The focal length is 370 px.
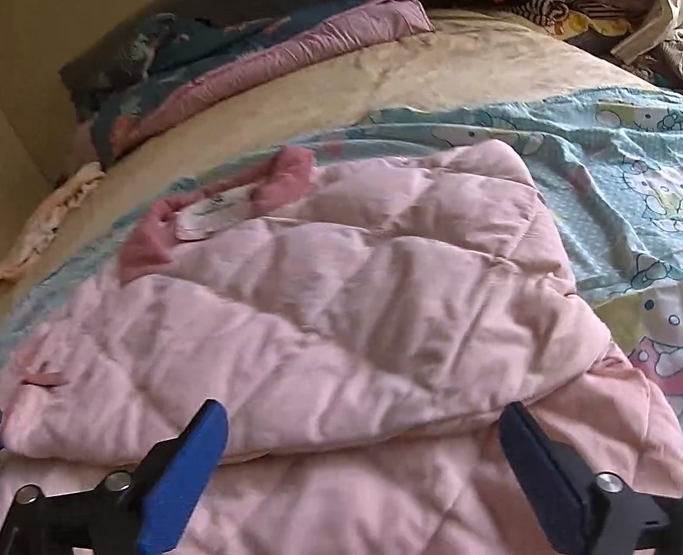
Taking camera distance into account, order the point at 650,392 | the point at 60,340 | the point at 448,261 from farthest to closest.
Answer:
the point at 60,340 > the point at 448,261 > the point at 650,392

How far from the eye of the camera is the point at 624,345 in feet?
0.51

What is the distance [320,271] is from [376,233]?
0.130ft

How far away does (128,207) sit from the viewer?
616 mm

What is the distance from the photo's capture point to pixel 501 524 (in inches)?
4.05

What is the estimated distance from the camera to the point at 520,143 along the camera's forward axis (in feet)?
1.03

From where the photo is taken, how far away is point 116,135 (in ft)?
3.41

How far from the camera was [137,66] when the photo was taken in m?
1.06

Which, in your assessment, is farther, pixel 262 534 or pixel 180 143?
pixel 180 143

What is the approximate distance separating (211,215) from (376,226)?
0.23 metres

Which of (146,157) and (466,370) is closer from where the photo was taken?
(466,370)

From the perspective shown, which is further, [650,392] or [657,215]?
[657,215]

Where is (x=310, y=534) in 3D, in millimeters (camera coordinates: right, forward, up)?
(-15, 124, -105)

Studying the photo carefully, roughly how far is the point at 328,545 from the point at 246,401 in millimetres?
75

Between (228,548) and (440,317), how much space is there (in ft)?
0.48

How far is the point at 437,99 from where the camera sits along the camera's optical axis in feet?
1.57

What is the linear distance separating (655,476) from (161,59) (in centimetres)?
161.1

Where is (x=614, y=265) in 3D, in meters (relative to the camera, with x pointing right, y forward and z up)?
(0.179, 0.193, 0.012)

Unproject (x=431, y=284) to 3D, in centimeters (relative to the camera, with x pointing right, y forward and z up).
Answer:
(4.2, 17.0, -0.3)

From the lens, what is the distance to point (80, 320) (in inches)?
12.82

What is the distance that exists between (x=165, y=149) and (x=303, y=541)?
0.96 metres

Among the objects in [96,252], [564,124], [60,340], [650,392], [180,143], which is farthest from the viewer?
[180,143]

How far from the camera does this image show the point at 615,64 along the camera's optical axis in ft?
3.08
